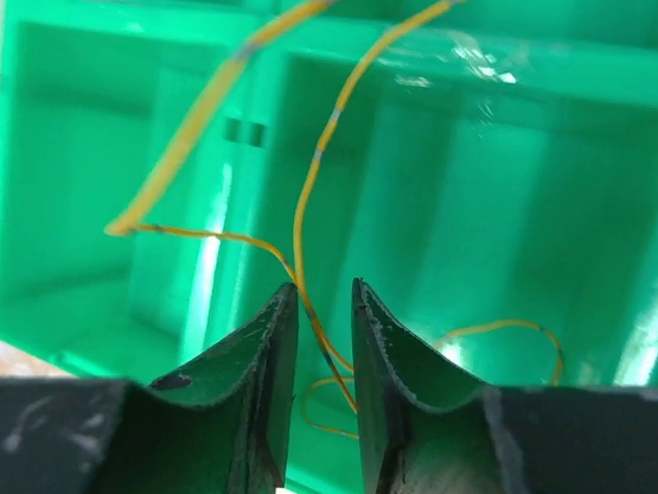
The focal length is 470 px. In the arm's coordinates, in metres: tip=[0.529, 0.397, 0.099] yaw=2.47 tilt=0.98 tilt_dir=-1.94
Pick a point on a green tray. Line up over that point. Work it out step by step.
Green tray: pixel (65, 176)
Where the gripper would land: (382, 278)
Gap right in the picture ≈ -0.133 m
Gap up in the picture ≈ 0.045 m
Picture right, in the arm's axes = (cos(yaw), sin(yaw)) = (cos(2.47), sin(2.47)) = (-0.783, 0.622)
Picture up, in the arm's axes = (-sin(yaw), cos(yaw)) = (-0.622, -0.783)
Move = gap right · picture right + gap up · picture up = -0.133 · (-0.783, 0.622) + 0.045 · (-0.622, -0.783) = (0.076, -0.118) m
Target = tip + move = (0.529, 0.397) + (0.076, -0.118) = (0.605, 0.279) m
Length of the move = √(0.076² + (-0.118)²) = 0.140 m
Lined up before the move (within 0.02 m)? 0.140 ≥ 0.02, so no
